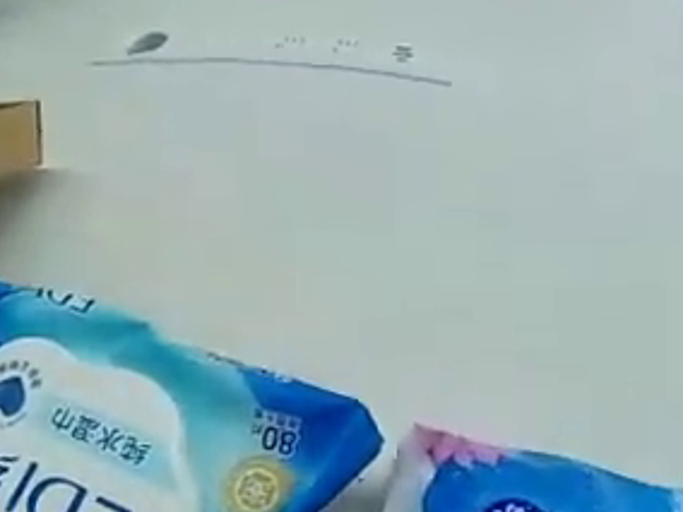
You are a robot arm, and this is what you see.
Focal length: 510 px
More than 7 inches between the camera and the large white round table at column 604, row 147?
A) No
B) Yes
B
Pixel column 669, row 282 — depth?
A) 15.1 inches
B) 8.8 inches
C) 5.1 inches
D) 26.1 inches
B
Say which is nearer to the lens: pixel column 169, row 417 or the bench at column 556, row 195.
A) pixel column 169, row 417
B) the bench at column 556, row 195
A
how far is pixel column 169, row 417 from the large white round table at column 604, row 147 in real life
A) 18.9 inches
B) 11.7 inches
B
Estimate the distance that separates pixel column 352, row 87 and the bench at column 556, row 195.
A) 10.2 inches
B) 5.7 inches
B
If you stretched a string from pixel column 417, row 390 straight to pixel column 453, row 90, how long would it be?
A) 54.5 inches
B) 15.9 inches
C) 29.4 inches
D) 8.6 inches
D
